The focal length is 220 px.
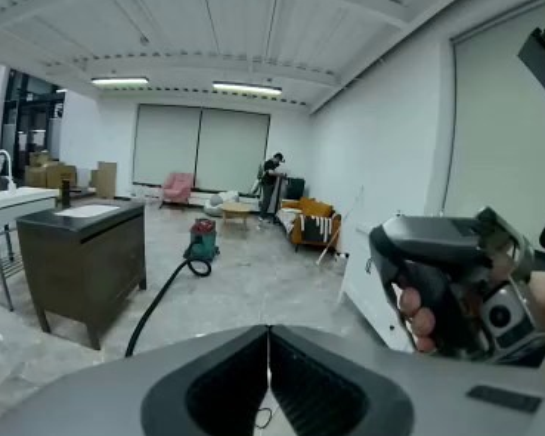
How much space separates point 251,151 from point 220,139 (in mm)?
840

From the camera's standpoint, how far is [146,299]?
157.4cm

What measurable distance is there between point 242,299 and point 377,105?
264.9cm

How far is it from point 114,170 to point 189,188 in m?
2.168

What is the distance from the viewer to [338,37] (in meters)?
2.263

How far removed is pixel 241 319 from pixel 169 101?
5.423 meters

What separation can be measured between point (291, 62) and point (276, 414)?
4100mm

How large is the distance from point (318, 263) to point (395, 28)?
2.925m

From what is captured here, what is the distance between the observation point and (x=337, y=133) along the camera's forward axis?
362.8 cm

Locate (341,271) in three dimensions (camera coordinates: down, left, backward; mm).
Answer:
(667, -874, -2702)

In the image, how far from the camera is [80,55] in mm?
2513

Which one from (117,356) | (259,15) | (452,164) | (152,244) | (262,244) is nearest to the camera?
(117,356)

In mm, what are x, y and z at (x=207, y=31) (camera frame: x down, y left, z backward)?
(-2473, 833, -2370)

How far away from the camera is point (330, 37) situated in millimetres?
2299

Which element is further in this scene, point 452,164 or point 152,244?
point 152,244

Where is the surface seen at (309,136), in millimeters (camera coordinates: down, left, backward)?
(-1990, -911, -5248)

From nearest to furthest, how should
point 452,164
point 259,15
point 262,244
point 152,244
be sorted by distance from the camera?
point 452,164 < point 259,15 < point 152,244 < point 262,244

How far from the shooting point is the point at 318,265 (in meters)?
2.910

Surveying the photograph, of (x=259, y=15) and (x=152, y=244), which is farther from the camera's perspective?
(x=152, y=244)

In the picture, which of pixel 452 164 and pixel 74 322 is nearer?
pixel 74 322

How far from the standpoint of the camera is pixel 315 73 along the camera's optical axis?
3.299 meters

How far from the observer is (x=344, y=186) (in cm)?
323.1

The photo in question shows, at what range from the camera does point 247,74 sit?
3460 millimetres
